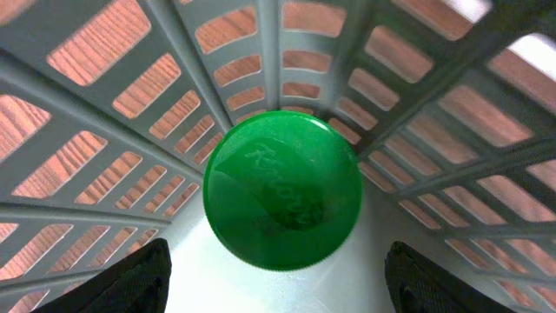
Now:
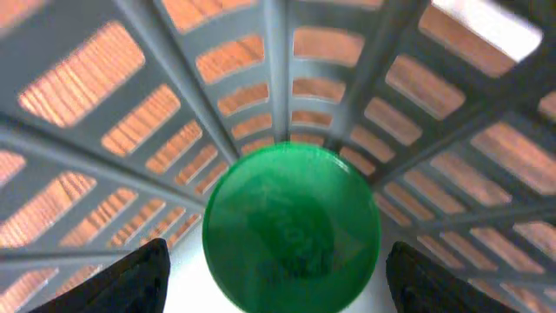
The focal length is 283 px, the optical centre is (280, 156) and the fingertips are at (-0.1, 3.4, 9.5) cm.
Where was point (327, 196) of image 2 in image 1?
[316, 159]
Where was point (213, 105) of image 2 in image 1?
[210, 75]
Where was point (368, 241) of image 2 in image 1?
[350, 195]
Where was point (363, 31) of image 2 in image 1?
[344, 4]
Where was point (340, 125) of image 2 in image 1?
[328, 96]
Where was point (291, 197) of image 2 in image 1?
[282, 160]
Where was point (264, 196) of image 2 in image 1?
[258, 159]
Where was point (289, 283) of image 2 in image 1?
[282, 233]
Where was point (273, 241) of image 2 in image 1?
[266, 199]
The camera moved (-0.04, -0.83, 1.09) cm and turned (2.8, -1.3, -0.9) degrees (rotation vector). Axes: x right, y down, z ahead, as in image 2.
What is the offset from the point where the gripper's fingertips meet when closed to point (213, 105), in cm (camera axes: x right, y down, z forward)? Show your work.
In image 1: (210, 75)
Lens distortion: small
With the camera's turn undone = (210, 75) rotated by (-2.8, 1.3, 0.9) degrees = (219, 89)
Disparity in y = 89 − 105 = -16 px
Pixels from centre = 89 − 156 = -67 px
Depth = (focal length × move down − pixels from centre × move ahead) ÷ disparity = (283 × (-0.83) − (-67) × 1.09) ÷ (-16) = (-234.89 − (-73.03)) ÷ (-16) = -161.86 ÷ (-16) = 10.1 cm
Right of the camera = (x − centre x) × depth ÷ focal length = (213 − 280) × 10.1 ÷ 283 = -2.4 cm
Down from the camera = (y − centre y) × depth ÷ focal length = (105 − 156) × 10.1 ÷ 283 = -1.8 cm
Offset = (right, down, depth) − fingertips = (-2.4, -1.8, 10.1) − (-0.1, 3.4, 9.5) = (-2.3, -5.2, 0.6) cm
Is that point where the fingertips would close? no
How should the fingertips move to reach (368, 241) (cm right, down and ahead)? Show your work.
In image 1: (350, 195)
Lens distortion: small
With the camera's turn undone = (350, 195) rotated by (-2.8, 1.3, 0.9) degrees = (357, 211)
Disparity in y = 211 − 241 = -30 px
Pixels from centre = 211 − 156 = 55 px
Depth = (focal length × move down − pixels from centre × move ahead) ÷ disparity = (283 × (-0.83) − 55 × 1.09) ÷ (-30) = (-234.89 − 59.95) ÷ (-30) = -294.84 ÷ (-30) = 9.8 cm
Right of the camera = (x − centre x) × depth ÷ focal length = (368 − 280) × 9.8 ÷ 283 = 3.0 cm
Down from the camera = (y − centre y) × depth ÷ focal length = (241 − 156) × 9.8 ÷ 283 = 2.9 cm
Offset = (right, down, depth) − fingertips = (3.0, 2.9, 9.8) − (-0.1, 3.4, 9.5) = (3.1, -0.5, 0.3) cm
Is that point where the fingertips would close? maybe
